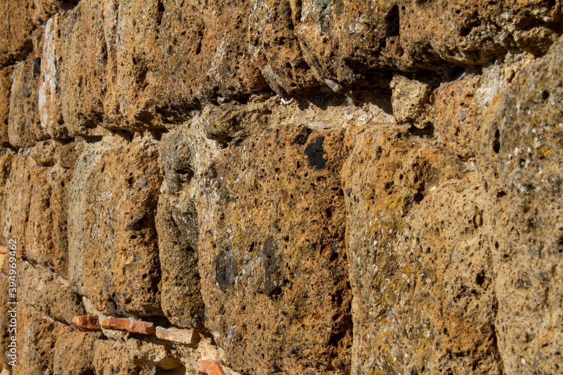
> What distance is the large foreground stone block located at [123, 230] from the camera at?
A. 122.1 cm
B. 73.5 cm
A.
> What's the z-distance of point [402, 215] from the camera?
A. 85.2 cm
B. 177.0 cm
A.
> Guess how far the red brick fragment located at [129, 325] is from the lens.
A. 128.2 cm
B. 71.0 cm
C. 231.5 cm
D. 418.0 cm
A.
> I need to know which is nearer the camera, point [288, 242] or point [149, 227].
A. point [288, 242]
B. point [149, 227]
A.
